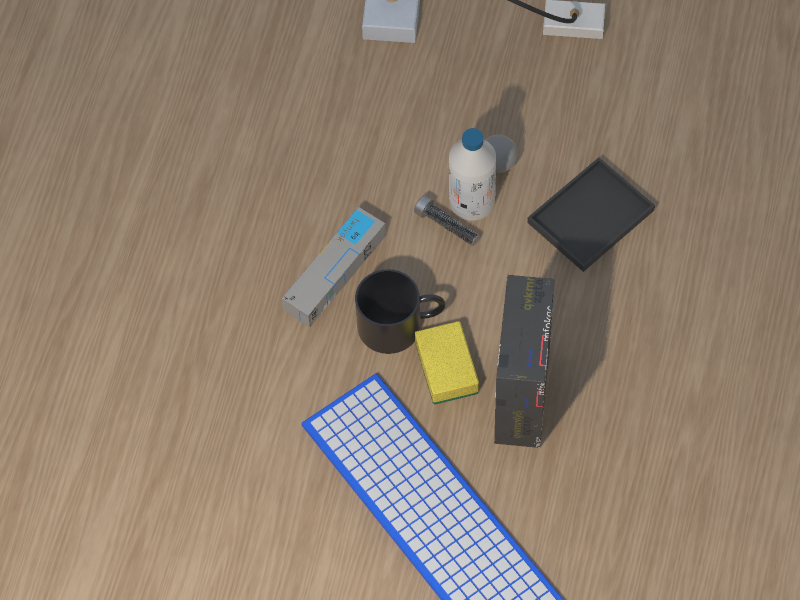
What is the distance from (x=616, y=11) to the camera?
373.0cm

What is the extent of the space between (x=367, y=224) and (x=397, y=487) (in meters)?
0.410

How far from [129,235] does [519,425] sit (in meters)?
0.664

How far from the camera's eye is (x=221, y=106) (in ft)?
12.017

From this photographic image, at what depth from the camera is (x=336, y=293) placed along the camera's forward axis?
3.499 m

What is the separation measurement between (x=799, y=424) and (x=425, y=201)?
2.064 feet

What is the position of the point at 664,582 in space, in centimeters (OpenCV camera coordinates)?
(35.8, 38.3, 328.3)

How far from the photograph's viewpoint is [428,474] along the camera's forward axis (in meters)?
3.348

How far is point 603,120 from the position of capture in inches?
143.17

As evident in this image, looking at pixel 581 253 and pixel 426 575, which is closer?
pixel 426 575

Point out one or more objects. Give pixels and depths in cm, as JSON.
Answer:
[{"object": "mug", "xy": [391, 310], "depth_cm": 348.6}, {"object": "box", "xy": [523, 361], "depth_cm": 321.5}]

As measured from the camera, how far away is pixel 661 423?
3396mm

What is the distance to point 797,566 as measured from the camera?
329.0 cm

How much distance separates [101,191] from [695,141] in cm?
88.7

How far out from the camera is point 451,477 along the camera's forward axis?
3345mm

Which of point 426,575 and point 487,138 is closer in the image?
point 426,575

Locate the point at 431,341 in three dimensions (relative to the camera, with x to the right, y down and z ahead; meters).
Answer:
(0.045, 0.059, 3.425)
